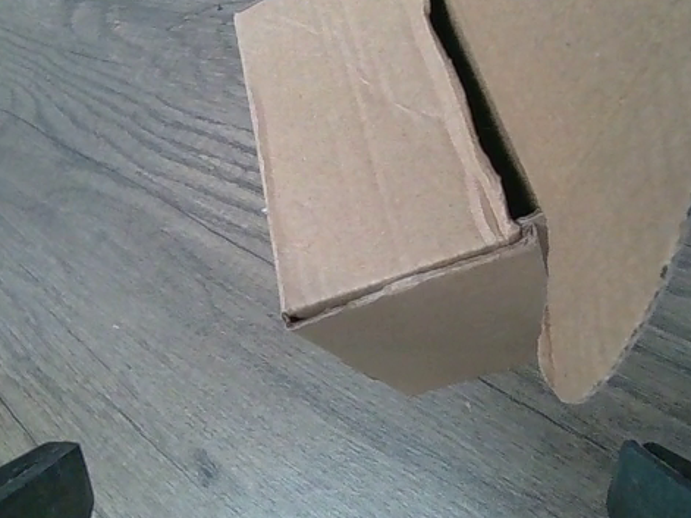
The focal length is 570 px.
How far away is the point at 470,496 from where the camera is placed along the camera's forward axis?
19.9 cm

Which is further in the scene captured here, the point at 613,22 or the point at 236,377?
the point at 236,377

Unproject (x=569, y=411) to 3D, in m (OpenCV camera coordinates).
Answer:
(0.078, 0.053, 0.197)

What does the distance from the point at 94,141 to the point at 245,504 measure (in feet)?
0.80

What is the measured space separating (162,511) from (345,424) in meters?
0.09

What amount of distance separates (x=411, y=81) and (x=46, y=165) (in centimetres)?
30.7

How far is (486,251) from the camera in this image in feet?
0.39

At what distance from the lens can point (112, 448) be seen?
10.42 inches

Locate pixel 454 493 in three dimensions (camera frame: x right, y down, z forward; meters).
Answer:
(0.039, 0.083, 0.201)

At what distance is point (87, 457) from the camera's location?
0.27 meters

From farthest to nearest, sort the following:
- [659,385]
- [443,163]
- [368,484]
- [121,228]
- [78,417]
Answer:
[121,228] → [78,417] → [368,484] → [659,385] → [443,163]

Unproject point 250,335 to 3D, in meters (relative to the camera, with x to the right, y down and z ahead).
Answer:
(-0.043, 0.035, 0.258)

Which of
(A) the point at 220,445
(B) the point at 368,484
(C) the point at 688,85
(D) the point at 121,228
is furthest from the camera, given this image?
(D) the point at 121,228

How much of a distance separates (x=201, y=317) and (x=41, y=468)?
0.19 m

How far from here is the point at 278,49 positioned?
161mm

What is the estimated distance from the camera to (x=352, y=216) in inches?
5.20

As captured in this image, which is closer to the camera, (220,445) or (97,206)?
(220,445)

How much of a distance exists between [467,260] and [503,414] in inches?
4.15

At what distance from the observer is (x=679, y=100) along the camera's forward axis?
2.77 inches

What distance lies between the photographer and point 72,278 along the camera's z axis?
0.32 metres

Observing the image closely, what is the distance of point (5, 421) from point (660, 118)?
0.33m

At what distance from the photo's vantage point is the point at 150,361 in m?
0.28
